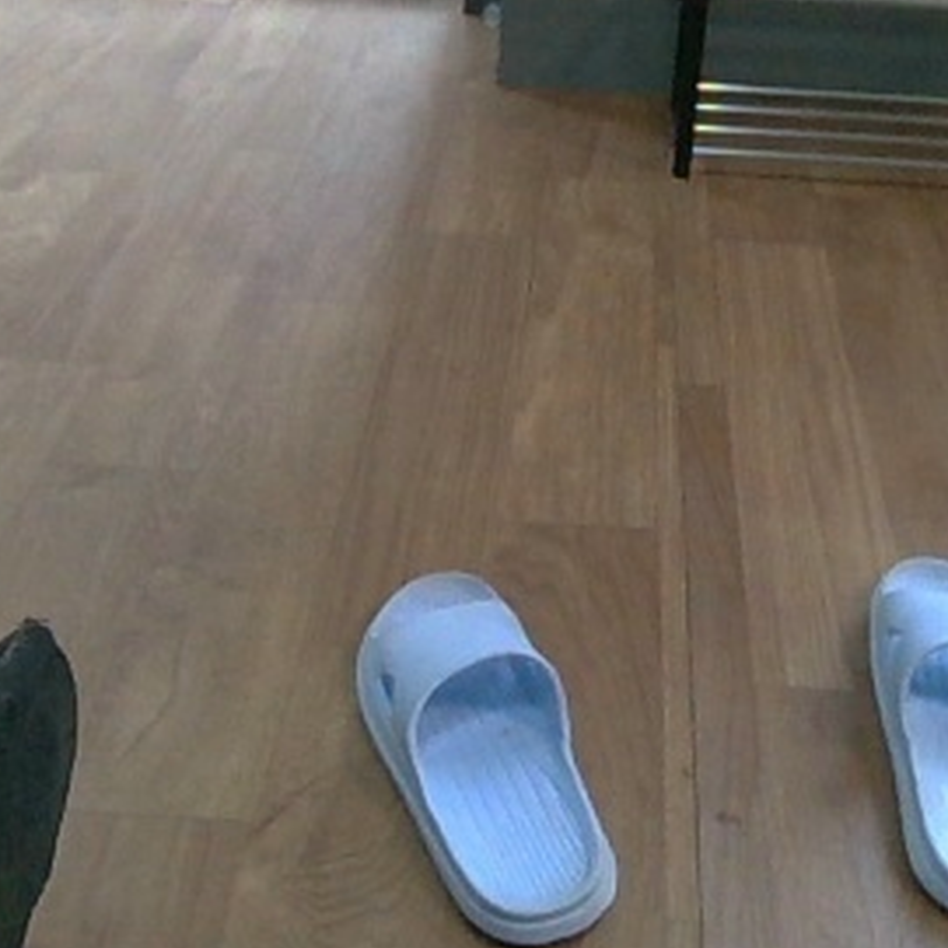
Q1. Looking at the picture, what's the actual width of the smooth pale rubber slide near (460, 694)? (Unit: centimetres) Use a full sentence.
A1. The physical width of the smooth pale rubber slide near (460, 694) comes out to 9.6cm.

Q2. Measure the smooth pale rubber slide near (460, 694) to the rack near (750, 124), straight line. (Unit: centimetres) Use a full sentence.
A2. The Euclidean distance from the smooth pale rubber slide near (460, 694) to the rack near (750, 124) measures 89.2cm.

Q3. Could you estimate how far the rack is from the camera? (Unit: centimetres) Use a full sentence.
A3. The distance from the camera to the rack is 148.0cm.

